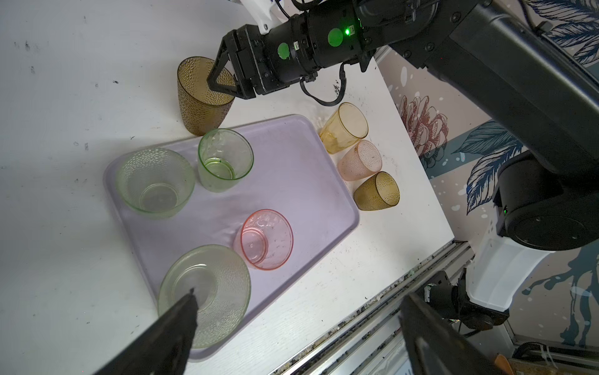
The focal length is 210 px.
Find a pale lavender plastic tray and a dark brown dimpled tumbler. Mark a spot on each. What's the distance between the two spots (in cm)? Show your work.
Pale lavender plastic tray: pixel (292, 182), depth ≈ 42.0 cm
Dark brown dimpled tumbler: pixel (204, 106), depth ≈ 28.1 cm
Difference across the image ≈ 14.7 cm
Depth difference = 42.0 − 28.1 = 13.9 cm
Total distance = √(difference across the image² + depth difference²) = √(14.7² + 13.9²) = 20.2 cm
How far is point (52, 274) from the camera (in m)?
0.23
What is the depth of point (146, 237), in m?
0.28
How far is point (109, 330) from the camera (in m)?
0.23
